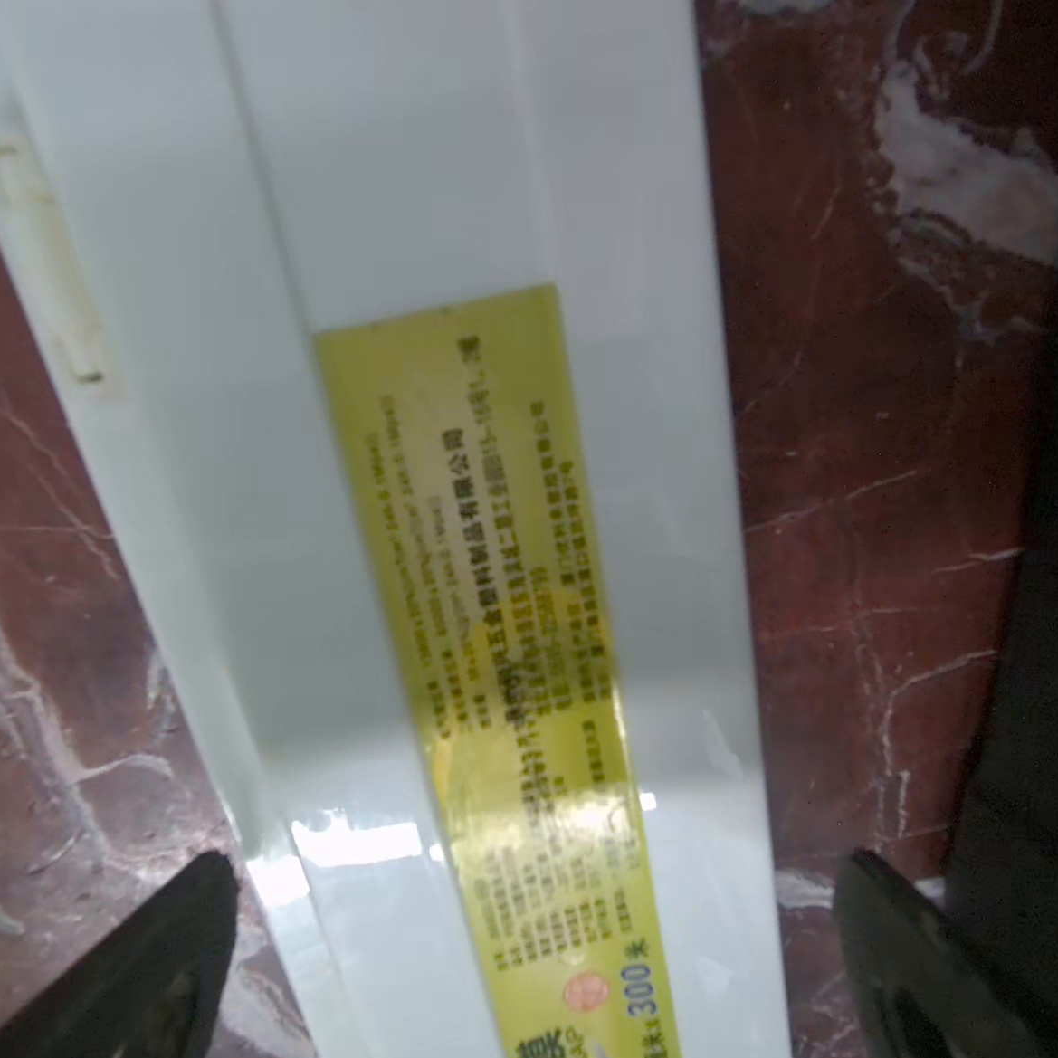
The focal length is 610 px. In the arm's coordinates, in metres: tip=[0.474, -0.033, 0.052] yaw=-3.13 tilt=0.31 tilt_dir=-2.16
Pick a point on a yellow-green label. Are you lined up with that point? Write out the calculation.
Yellow-green label: at (453, 409)
Where the gripper would land: (534, 873)
Error right in the picture: about -0.011 m
Error up in the picture: about 0.068 m
Picture right, in the arm's axes = (cos(yaw), sin(yaw)) = (cos(-3.13), sin(-3.13)) = (-1.000, -0.012)
Picture up, in the arm's axes = (-sin(yaw), cos(yaw)) = (0.012, -1.000)
Move = error right * picture right + error up * picture up = -0.011 * (-1.000, -0.012) + 0.068 * (0.012, -1.000) = (0.012, -0.068) m
Goal = tip + move = (0.474, -0.033) + (0.012, -0.068) = (0.486, -0.101) m
Distance to move = sqrt(0.012^2 + (-0.068)^2) = 0.069 m
Lined up (within 0.02 m)? 0.069 >= 0.02, so no
